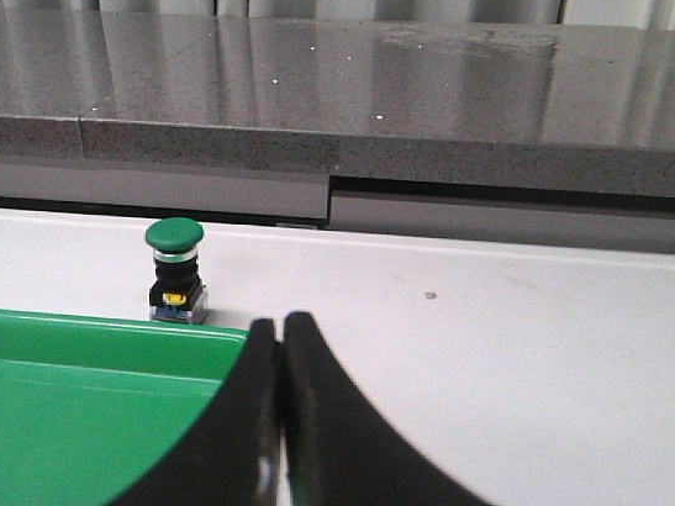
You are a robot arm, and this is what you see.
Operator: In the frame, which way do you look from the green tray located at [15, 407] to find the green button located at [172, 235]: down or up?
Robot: Up
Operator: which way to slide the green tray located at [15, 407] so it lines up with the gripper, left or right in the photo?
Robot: Right
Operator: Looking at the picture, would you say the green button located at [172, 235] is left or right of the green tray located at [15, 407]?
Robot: Right
